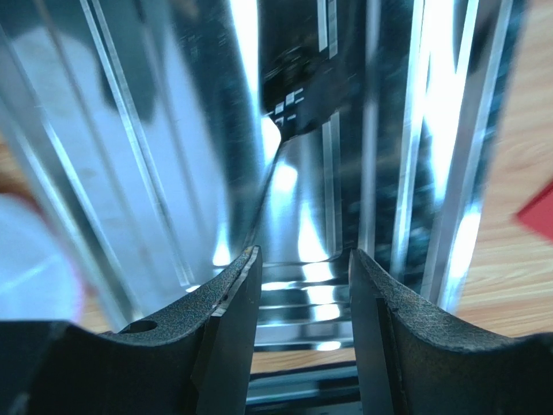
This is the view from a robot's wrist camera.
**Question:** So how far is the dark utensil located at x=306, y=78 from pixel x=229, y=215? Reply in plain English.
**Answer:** The segment joining the dark utensil located at x=306, y=78 and pixel x=229, y=215 has a length of 99 mm.

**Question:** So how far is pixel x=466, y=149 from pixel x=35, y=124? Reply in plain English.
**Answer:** The segment joining pixel x=466, y=149 and pixel x=35, y=124 has a length of 239 mm.

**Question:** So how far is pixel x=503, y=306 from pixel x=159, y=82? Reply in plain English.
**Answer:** The segment joining pixel x=503, y=306 and pixel x=159, y=82 has a length of 289 mm.

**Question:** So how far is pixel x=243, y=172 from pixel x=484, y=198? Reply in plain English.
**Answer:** The segment joining pixel x=243, y=172 and pixel x=484, y=198 has a length of 149 mm.

